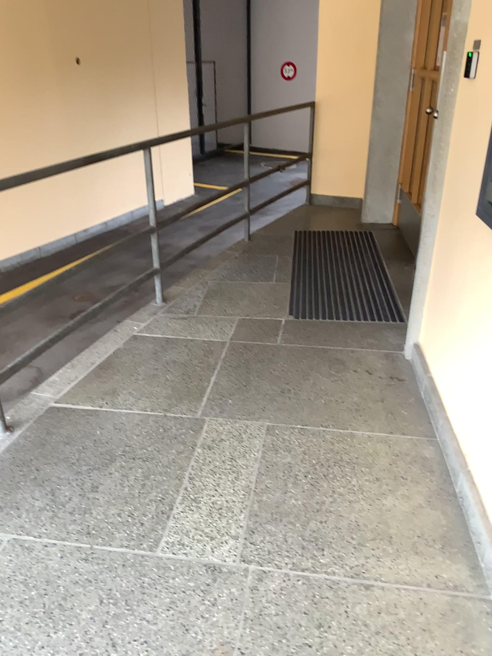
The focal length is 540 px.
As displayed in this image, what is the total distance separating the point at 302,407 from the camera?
90.6 inches

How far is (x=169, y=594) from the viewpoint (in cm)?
150

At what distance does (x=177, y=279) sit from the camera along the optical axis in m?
3.48

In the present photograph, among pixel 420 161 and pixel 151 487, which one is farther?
pixel 420 161

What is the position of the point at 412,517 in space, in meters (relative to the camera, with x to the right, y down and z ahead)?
(0.53, 0.63, 1.73)

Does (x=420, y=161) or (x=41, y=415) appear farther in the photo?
(x=420, y=161)

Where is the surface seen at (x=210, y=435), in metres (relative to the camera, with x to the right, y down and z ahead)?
(-0.14, 0.45, 2.14)

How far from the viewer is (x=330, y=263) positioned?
3.87 meters

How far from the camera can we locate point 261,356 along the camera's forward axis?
2699 millimetres

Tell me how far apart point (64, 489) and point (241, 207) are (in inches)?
113

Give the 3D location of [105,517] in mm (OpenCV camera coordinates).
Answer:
(-450, 633, 1747)

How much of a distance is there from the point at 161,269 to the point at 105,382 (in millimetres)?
1043

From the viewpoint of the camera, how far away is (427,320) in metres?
2.23

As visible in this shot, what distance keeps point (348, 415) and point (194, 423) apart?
0.63m

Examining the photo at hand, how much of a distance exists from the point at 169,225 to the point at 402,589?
2.46 m

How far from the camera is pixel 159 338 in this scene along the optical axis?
114 inches

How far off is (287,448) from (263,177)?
3.06 meters

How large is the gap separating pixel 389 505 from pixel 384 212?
3.30 meters

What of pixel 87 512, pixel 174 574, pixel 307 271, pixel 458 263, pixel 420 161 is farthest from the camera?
pixel 420 161

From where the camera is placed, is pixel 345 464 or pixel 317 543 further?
pixel 345 464

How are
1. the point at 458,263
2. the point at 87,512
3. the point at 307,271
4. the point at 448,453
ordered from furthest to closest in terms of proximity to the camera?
the point at 307,271 > the point at 458,263 > the point at 448,453 > the point at 87,512

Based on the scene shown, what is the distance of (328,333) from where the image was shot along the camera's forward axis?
2912mm

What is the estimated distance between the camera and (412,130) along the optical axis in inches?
161
